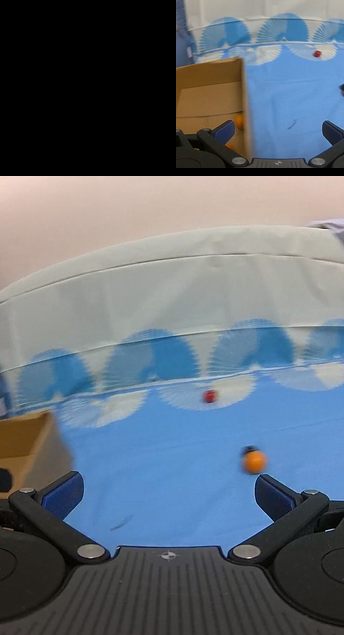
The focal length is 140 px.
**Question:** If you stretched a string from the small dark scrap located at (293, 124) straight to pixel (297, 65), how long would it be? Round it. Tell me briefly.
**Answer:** About 27 cm, straight-line.

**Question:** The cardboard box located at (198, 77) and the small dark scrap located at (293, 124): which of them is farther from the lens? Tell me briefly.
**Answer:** The cardboard box is deeper.

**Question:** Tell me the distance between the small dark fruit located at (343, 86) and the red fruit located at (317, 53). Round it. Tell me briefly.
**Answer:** Around 21 cm.

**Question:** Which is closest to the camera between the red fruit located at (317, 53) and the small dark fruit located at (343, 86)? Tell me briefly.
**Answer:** The small dark fruit.

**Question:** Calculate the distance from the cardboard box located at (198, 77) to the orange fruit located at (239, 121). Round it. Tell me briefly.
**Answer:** Looks like 23 cm.

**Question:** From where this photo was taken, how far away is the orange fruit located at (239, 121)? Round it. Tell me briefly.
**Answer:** The orange fruit located at (239, 121) sits about 35 cm away.

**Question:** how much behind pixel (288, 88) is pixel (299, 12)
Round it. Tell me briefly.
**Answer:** 9 cm, approximately.

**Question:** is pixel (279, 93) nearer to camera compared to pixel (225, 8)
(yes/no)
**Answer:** yes

